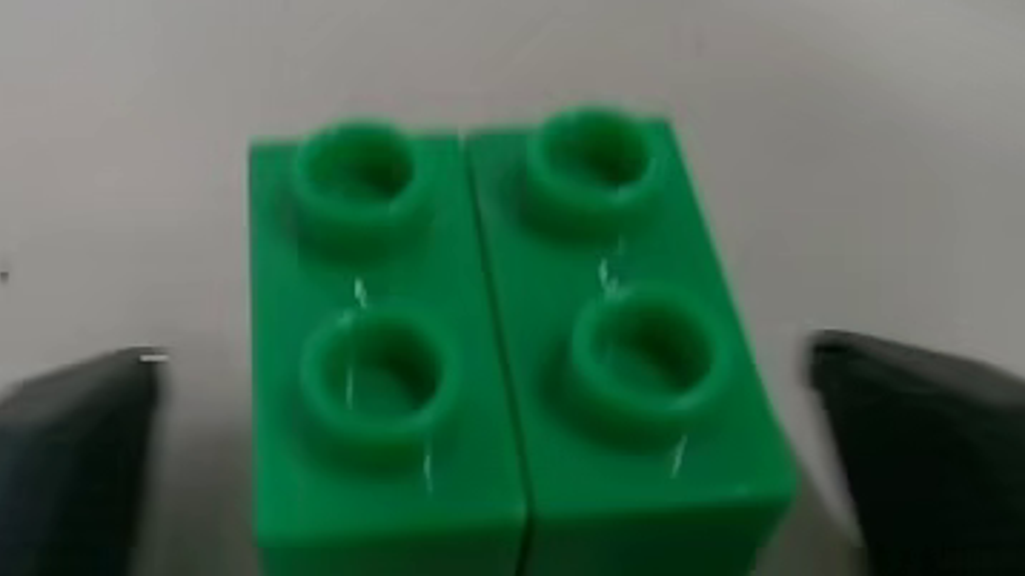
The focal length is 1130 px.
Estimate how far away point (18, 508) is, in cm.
7.6
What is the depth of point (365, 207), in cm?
8.0
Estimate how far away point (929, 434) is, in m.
0.084
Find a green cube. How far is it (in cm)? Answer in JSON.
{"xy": [659, 474], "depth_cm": 7.1}
